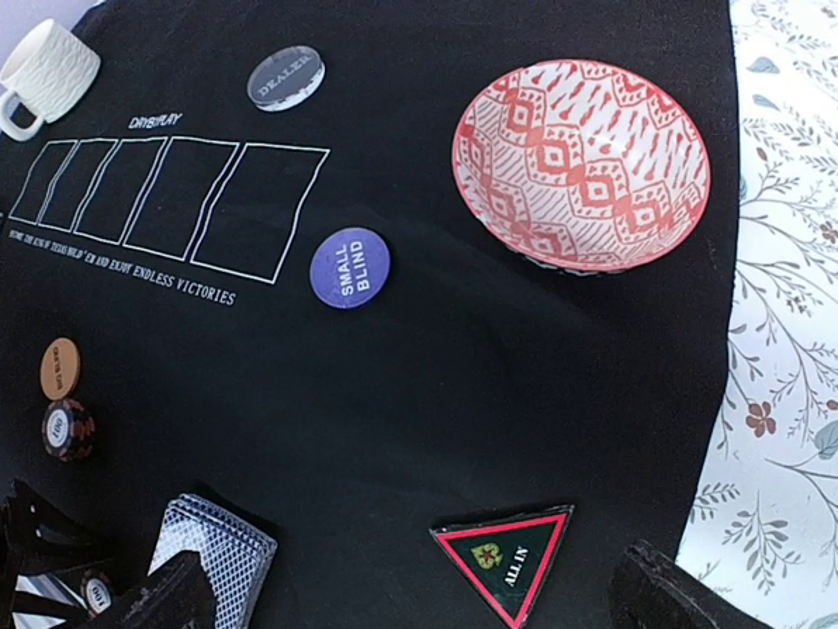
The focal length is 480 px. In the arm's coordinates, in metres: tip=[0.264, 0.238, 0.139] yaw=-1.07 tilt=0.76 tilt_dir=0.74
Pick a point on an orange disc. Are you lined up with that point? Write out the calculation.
Orange disc: pixel (61, 367)
Spot straight below the gripper: (472, 521)
Offset right in the image ≈ -0.298 m
Offset up in the image ≈ 0.091 m
Image right, in the arm's axes = (cos(yaw), sin(yaw)) = (cos(-1.07), sin(-1.07)) = (0.480, -0.877)
Image up, in the arm's axes = (-sin(yaw), cos(yaw)) = (0.877, 0.480)
Move = offset right × image right + offset up × image up = -0.298 × (0.480, -0.877) + 0.091 × (0.877, 0.480) = (-0.063, 0.305) m
New position = tip + move = (0.264, 0.238) + (-0.063, 0.305) = (0.201, 0.543) m
Length of the move = √((-0.063)² + 0.305²) = 0.311 m
Lined up (within 0.02 m)? 0.311 ≥ 0.02, so no
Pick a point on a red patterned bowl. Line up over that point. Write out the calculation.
Red patterned bowl: pixel (582, 162)
Spot straight below the gripper: (472, 521)
Offset right in the image ≈ 0.073 m
Offset up in the image ≈ 0.178 m
Image right, in the arm's axes = (cos(yaw), sin(yaw)) = (cos(-1.07), sin(-1.07)) = (0.480, -0.877)
Image up, in the arm's axes = (-sin(yaw), cos(yaw)) = (0.877, 0.480)
Move = offset right × image right + offset up × image up = 0.073 × (0.480, -0.877) + 0.178 × (0.877, 0.480) = (0.191, 0.021) m
New position = tip + move = (0.264, 0.238) + (0.191, 0.021) = (0.455, 0.259) m
Length of the move = √(0.191² + 0.021²) = 0.192 m
Lined up already (within 0.02 m)? 0.192 ≥ 0.02, so no
